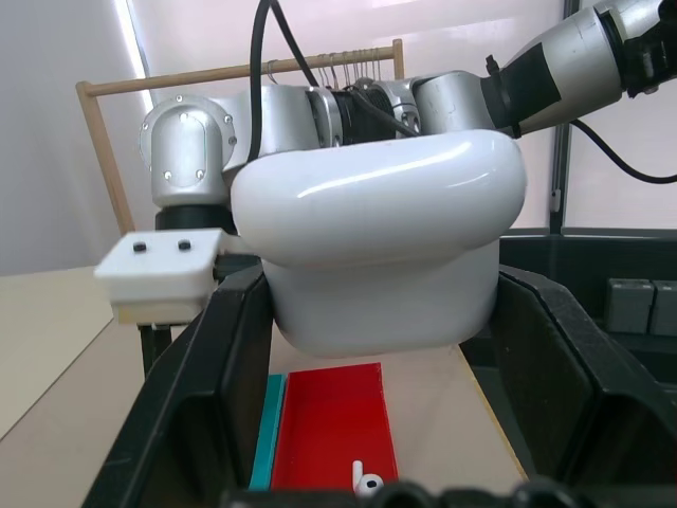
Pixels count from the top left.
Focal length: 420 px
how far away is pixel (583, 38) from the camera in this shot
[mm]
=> Roughly 272 millimetres from the viewpoint.
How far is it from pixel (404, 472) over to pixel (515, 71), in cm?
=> approx 28.4 centimetres
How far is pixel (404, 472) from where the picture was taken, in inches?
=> 9.9 inches from the camera.
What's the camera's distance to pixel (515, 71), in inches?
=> Looks like 11.8 inches.
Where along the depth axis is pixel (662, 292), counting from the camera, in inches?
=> It's 34.8 inches away.
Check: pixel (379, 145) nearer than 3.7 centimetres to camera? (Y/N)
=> N.
